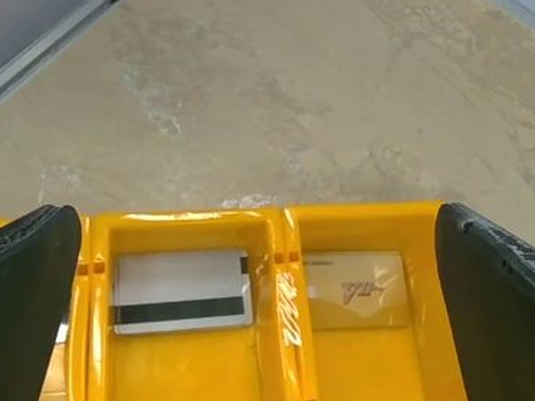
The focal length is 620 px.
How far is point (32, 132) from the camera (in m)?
0.48
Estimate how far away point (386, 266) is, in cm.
47.9
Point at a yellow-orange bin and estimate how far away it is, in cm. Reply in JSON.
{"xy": [266, 387], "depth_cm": 40.8}
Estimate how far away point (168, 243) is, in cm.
43.6
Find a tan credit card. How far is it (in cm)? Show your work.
Pixel: (355, 279)
Endpoints: (355, 251), (358, 326)
Apparent size = sqrt((358 - 355)^2 + (326 - 251)^2) = 75 px
Real size: about 5.5 cm
Depth = focal length * real size / apparent size = 620 * 5.5 / 75 = 45.5 cm
